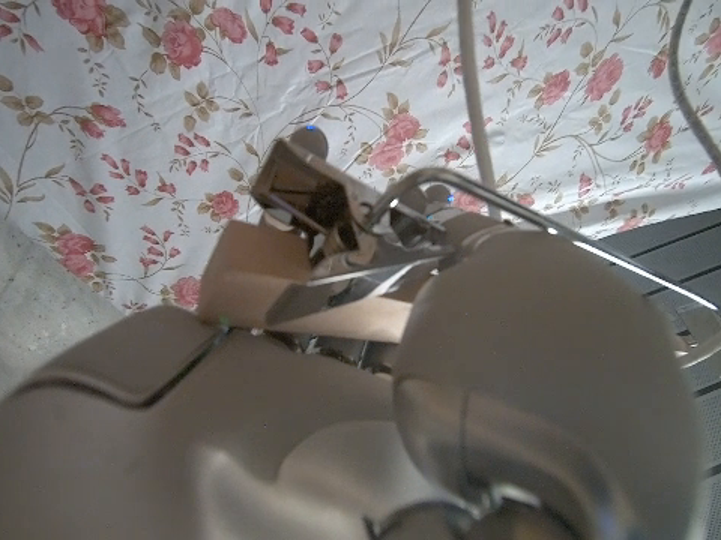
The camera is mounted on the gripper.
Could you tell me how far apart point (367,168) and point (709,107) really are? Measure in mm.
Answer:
~684 millimeters
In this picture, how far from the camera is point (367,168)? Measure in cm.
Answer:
Its depth is about 59.9 centimeters.
